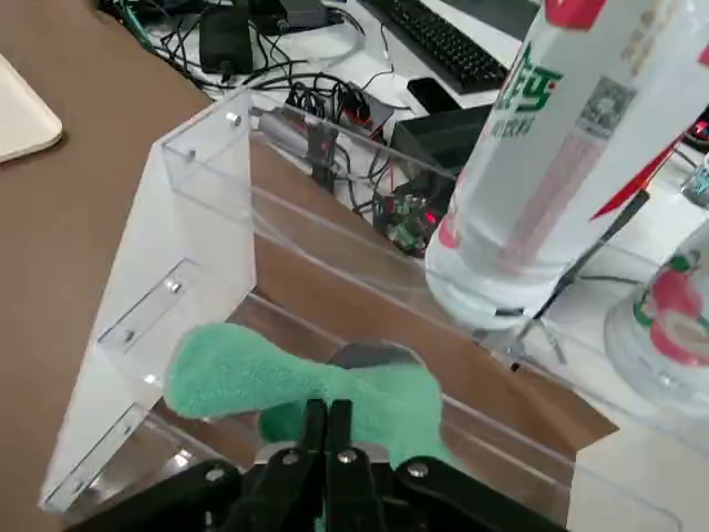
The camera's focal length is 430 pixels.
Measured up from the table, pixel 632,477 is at 9 centimeters.
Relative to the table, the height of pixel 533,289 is 23 centimeters.
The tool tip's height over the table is 21 centimeters.
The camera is 37 centimeters above the table.
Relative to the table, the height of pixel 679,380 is 22 centimeters.
